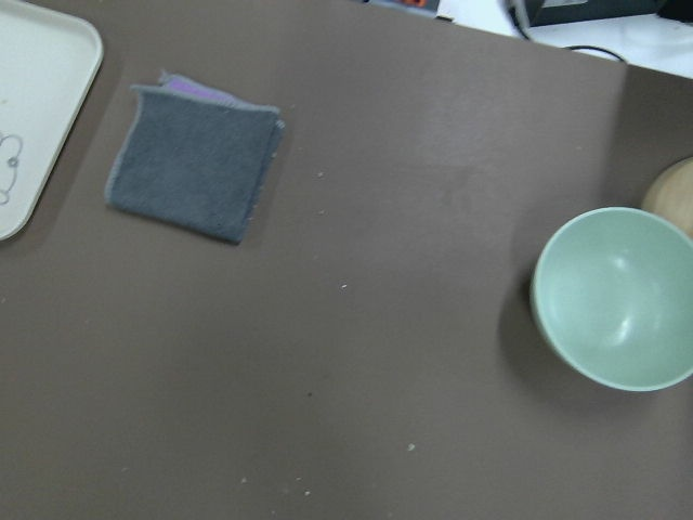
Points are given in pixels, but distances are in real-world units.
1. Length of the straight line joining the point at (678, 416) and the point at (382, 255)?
10.5 inches
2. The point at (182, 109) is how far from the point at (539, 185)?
12.6 inches
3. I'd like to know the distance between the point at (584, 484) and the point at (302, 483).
8.6 inches
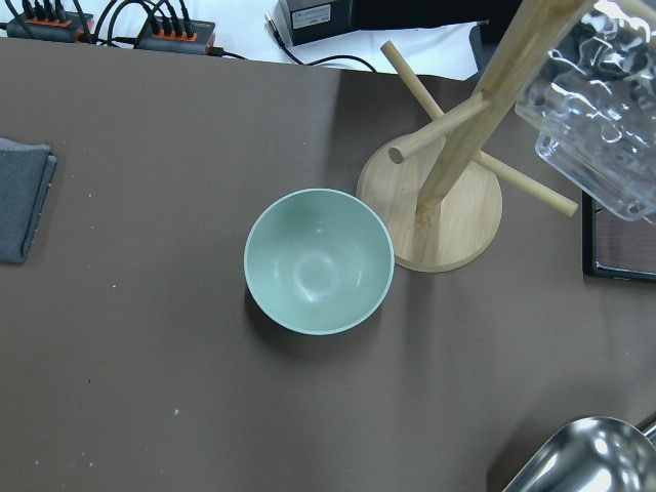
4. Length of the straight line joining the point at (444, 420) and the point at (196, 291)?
10.6 inches
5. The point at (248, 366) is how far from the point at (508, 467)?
10.2 inches
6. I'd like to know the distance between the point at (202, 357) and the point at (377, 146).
11.1 inches
